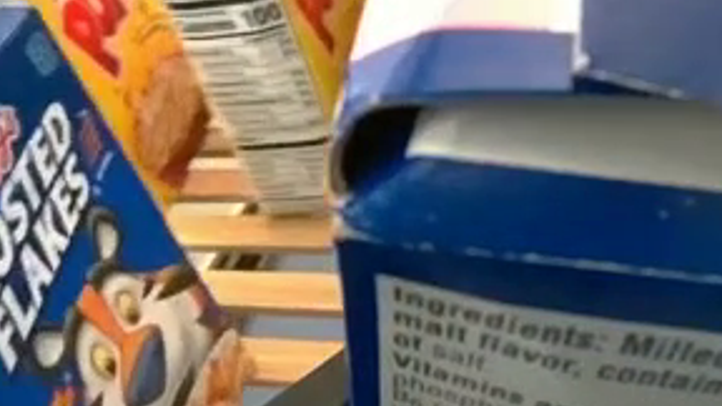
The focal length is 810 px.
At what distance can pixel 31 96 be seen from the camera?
16.6 cm

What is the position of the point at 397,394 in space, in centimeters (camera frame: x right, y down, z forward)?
(0.3, 1.5, 6.4)

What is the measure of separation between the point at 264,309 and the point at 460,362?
21.0cm

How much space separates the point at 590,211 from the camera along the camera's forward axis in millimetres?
45

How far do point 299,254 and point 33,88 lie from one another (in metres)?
0.128

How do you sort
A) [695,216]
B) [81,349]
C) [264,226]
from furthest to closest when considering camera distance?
[264,226] → [81,349] → [695,216]

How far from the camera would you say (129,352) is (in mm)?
186

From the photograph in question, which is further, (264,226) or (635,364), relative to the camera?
(264,226)

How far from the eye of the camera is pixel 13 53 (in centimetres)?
16.1

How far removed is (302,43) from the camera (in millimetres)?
239

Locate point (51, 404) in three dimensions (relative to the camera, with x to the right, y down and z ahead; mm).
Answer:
(-60, 40, 164)

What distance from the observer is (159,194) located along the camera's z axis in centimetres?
31.1

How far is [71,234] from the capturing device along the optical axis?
17.3 cm

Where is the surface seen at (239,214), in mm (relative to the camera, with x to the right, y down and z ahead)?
(-44, 5, 307)

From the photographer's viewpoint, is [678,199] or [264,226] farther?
[264,226]

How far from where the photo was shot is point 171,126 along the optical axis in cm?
32.2

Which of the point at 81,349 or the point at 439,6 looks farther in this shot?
the point at 81,349

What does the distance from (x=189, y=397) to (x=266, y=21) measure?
10.4 centimetres

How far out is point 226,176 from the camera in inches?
12.71

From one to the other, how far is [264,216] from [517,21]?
0.836 ft

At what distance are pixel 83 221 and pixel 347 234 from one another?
5.52 inches

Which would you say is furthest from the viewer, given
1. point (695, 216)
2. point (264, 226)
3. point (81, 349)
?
point (264, 226)

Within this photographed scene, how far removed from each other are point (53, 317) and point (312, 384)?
9.3 cm
